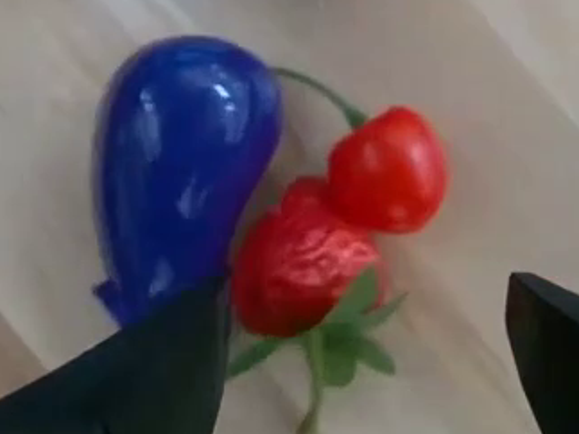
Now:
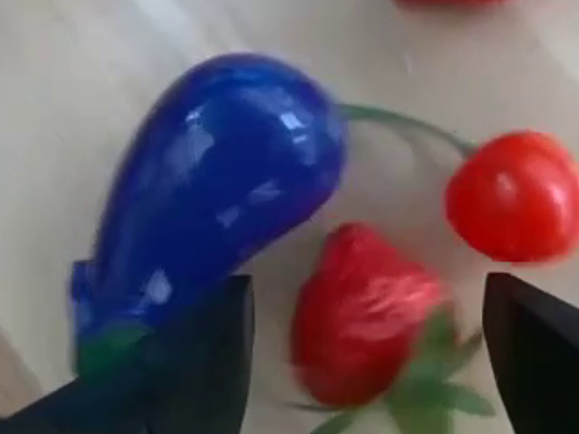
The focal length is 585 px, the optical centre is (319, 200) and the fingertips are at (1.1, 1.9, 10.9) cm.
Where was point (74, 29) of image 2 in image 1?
[15, 1]
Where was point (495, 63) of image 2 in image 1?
[400, 2]
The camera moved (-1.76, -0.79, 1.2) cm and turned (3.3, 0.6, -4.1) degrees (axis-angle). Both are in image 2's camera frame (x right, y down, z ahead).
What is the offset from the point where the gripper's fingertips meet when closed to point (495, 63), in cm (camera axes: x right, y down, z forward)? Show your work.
Match in image 1: (400, 2)
Lens distortion: small
Without the rotation = (400, 2) rotated by (-3.3, -0.6, 4.1) degrees = (405, 45)
Disparity in x = 405 - 495 = -90 px
Pixels from centre = 405 - 319 = 86 px
Depth = (focal length × move right - pixels from centre × move ahead) / disparity = (585 × (-1.76) - 86 × 1.2) / (-90) = (-1029.6 - 103.2) / (-90) = -1132.8 / (-90) = 12.6 cm
Right of the camera = (x - centre x) × depth / focal length = (495 - 319) × 12.6 / 585 = 3.8 cm
Down from the camera = (y - centre y) × depth / focal length = (63 - 200) × 12.6 / 585 = -3.0 cm
Offset = (right, down, depth) - fingertips = (3.8, -3.0, 12.6) - (1.1, 1.9, 10.9) = (2.7, -4.9, 1.7) cm
Between the fingers? no
